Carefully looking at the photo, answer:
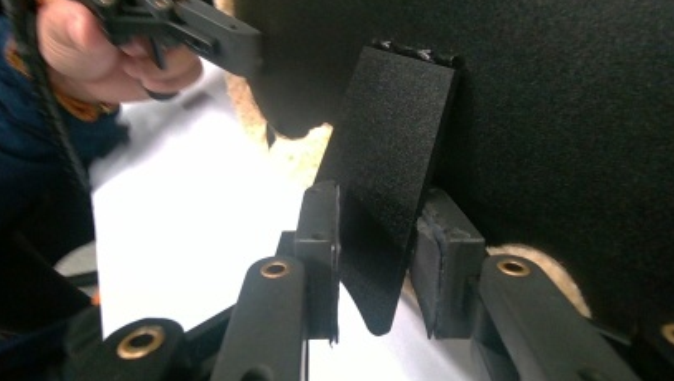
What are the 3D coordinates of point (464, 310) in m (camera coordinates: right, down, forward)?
(0.026, 0.024, 0.073)

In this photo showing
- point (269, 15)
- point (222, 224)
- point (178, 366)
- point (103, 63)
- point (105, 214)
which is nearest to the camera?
point (178, 366)

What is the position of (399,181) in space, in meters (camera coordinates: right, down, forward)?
(0.015, -0.002, 0.087)

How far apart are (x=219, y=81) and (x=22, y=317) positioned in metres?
0.298

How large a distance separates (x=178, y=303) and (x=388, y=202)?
13.7 cm

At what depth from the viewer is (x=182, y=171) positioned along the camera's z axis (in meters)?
0.241

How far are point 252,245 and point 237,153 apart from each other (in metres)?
0.072

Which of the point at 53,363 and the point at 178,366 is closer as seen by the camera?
the point at 178,366

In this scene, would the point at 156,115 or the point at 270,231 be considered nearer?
the point at 270,231

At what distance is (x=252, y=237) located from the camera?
0.178 m

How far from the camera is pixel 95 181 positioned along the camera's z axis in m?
0.297

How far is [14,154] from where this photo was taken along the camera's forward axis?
0.899 feet

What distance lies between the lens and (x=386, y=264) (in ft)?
0.288

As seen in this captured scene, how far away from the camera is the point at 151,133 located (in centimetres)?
29.5

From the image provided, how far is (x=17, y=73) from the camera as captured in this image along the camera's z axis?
0.242 metres

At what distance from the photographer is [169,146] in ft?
0.884

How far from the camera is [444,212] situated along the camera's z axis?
80 millimetres

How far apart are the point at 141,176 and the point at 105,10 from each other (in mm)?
132

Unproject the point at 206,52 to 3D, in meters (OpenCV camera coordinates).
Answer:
(-0.061, -0.065, 0.169)

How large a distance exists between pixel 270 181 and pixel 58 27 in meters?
0.148

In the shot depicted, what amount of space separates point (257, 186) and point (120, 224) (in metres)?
0.115

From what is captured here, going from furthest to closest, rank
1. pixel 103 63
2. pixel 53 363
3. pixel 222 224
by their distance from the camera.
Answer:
1. pixel 53 363
2. pixel 103 63
3. pixel 222 224

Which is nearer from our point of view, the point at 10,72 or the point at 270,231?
the point at 270,231
